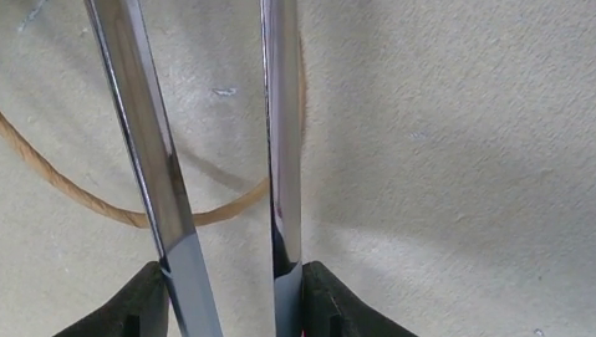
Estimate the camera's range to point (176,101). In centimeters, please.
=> 16.2 cm.
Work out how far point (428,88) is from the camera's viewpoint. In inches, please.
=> 5.7 in.
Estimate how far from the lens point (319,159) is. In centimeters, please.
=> 15.9 cm.
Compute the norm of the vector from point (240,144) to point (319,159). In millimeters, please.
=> 24 mm.
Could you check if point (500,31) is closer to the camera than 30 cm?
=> Yes.
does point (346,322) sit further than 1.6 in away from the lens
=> Yes.
